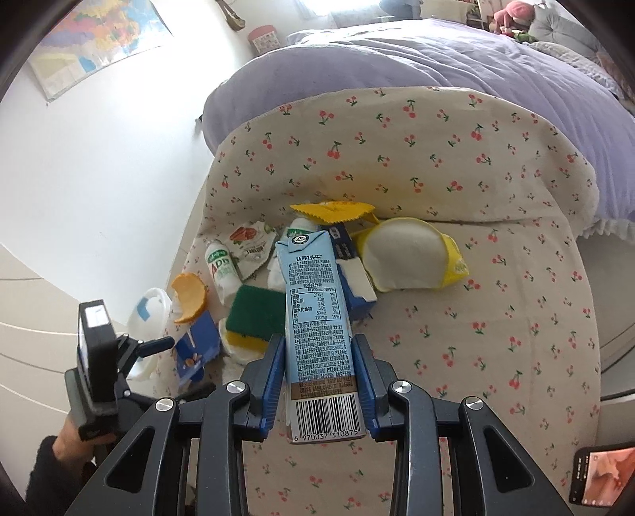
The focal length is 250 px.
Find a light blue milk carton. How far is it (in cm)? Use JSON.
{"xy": [322, 400], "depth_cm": 9.1}
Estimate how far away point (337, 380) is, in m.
0.096
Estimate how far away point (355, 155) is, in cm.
21.9
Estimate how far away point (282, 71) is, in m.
0.194
